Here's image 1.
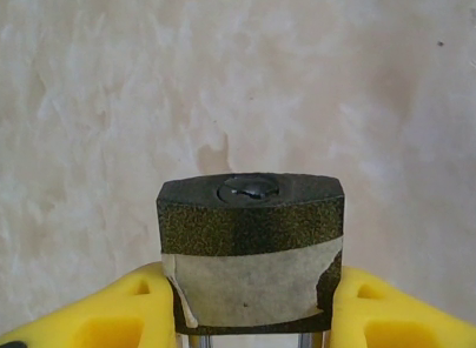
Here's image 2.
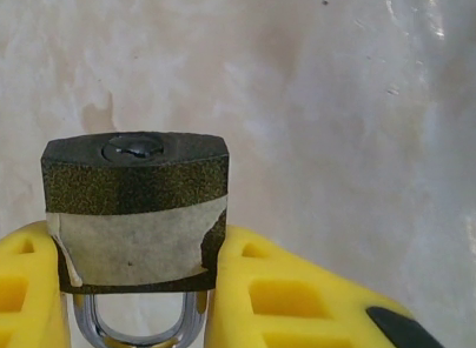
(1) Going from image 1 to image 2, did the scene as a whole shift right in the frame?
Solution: No
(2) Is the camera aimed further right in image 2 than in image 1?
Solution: Yes
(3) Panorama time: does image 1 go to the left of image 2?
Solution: Yes
